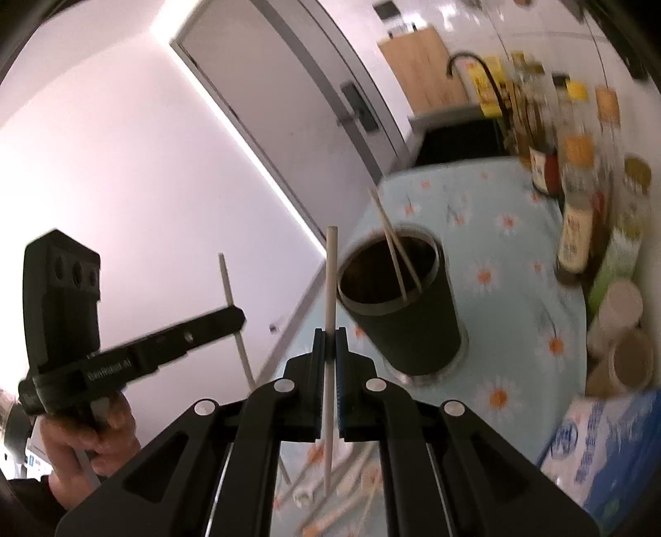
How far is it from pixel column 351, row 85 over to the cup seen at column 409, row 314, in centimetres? 115.4cm.
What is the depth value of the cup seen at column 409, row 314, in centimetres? 19.2cm.
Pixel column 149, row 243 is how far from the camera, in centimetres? 111.9cm.
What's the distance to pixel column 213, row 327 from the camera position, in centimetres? 14.3cm.
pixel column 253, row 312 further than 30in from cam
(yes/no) Yes.
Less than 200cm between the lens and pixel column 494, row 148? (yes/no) Yes.
